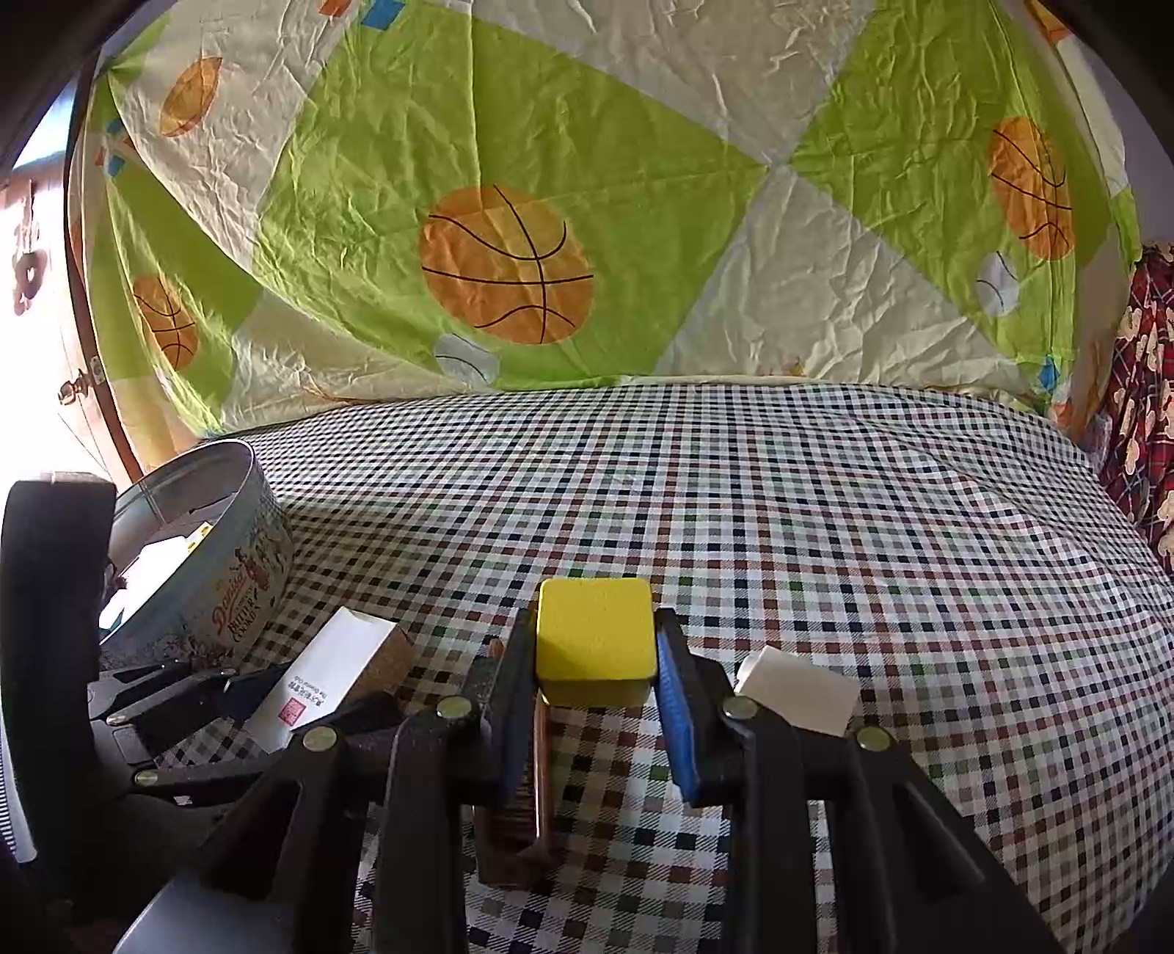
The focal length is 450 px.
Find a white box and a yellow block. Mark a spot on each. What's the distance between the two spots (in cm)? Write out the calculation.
White box: pixel (331, 679), depth ≈ 14.2 cm
Yellow block: pixel (595, 639), depth ≈ 10.5 cm
Offset across the image ≈ 10.6 cm
Depth offset = 14.2 − 10.5 = 3.7 cm
Straight-line distance = √(offset across the image² + depth offset²) = √(10.6² + 3.7²) = 11.2 cm
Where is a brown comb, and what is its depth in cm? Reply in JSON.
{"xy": [540, 771], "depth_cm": 12.8}
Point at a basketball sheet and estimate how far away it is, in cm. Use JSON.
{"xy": [514, 265], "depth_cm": 34.8}
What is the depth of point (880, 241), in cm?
28.5
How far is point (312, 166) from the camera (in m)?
0.276
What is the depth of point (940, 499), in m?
0.238
